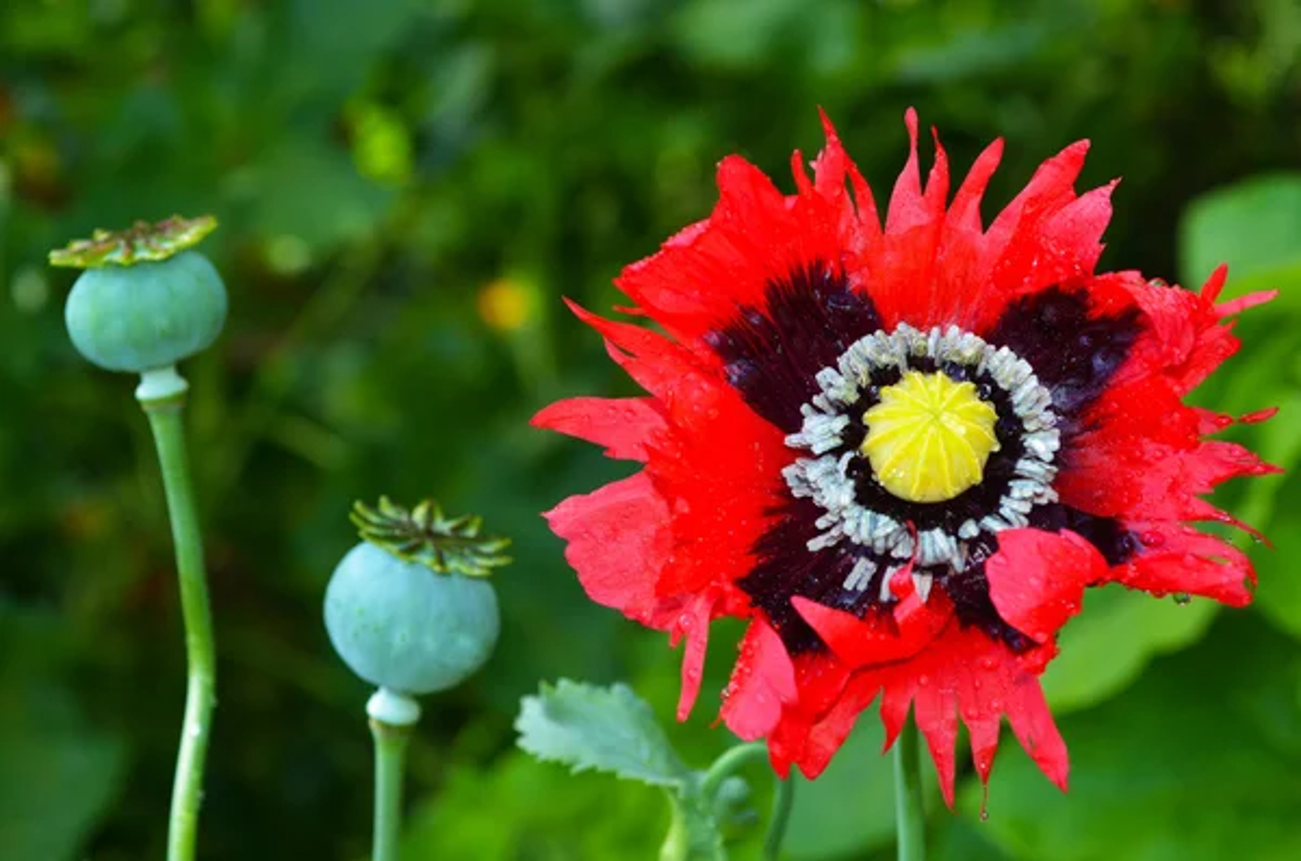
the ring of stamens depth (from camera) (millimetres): 380
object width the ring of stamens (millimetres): 39
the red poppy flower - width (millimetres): 96
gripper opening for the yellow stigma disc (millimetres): 18
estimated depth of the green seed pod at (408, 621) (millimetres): 351
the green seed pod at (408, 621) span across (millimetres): 23
